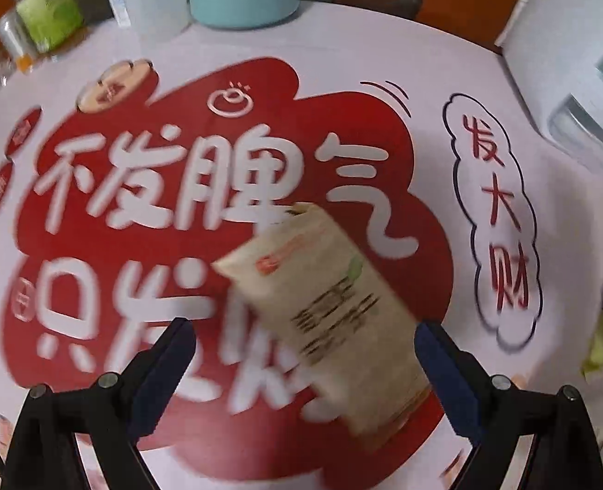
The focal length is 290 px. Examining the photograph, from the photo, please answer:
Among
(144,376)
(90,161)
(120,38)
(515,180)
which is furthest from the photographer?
(120,38)

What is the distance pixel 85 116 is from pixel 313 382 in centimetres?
26.5

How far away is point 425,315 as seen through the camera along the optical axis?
14.9cm

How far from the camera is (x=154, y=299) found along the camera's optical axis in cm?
13.9

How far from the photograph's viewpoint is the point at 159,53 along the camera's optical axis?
0.199 meters

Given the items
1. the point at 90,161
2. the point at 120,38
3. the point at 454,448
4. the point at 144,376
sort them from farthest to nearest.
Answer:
1. the point at 120,38
2. the point at 90,161
3. the point at 454,448
4. the point at 144,376

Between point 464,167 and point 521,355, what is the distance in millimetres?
145

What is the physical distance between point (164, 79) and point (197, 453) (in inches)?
10.49

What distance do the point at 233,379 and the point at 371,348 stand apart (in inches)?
2.79

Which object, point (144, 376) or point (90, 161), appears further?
point (90, 161)

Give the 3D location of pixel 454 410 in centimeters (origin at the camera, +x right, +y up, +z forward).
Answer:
(4.9, -5.3, 7.0)

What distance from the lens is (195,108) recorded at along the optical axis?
179 millimetres

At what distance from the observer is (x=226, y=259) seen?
14.1 cm

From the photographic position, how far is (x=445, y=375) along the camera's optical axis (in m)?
0.081

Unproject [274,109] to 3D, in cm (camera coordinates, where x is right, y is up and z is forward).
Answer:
(-1.9, 9.4, 18.3)

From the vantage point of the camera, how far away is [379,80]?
20.2 cm

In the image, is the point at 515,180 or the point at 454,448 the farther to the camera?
the point at 515,180

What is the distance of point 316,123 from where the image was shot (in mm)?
181

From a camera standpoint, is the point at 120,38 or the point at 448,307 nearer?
the point at 448,307

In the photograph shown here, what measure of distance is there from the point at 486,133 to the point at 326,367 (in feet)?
0.754

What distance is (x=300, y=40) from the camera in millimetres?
211

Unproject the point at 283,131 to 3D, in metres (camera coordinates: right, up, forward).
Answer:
(-0.012, 0.075, 0.177)

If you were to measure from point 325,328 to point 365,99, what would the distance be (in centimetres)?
16.7
